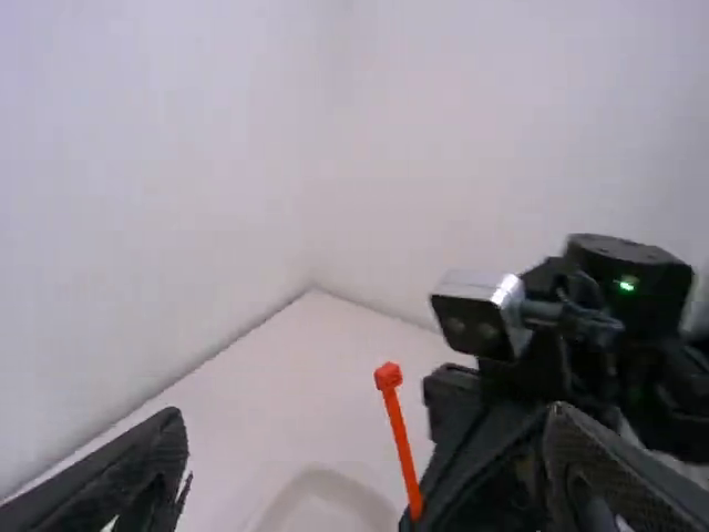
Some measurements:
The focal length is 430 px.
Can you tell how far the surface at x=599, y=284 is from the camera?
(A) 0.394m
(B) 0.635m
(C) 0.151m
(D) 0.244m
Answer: D
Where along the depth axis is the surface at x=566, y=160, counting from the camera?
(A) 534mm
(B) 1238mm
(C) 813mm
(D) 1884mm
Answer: C
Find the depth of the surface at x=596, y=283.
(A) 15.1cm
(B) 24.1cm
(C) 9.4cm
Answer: B
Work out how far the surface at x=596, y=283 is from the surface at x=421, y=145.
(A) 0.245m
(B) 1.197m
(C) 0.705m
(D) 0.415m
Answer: C
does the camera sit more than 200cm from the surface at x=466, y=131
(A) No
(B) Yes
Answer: A
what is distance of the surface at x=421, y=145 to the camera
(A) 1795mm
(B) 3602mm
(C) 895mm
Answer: C
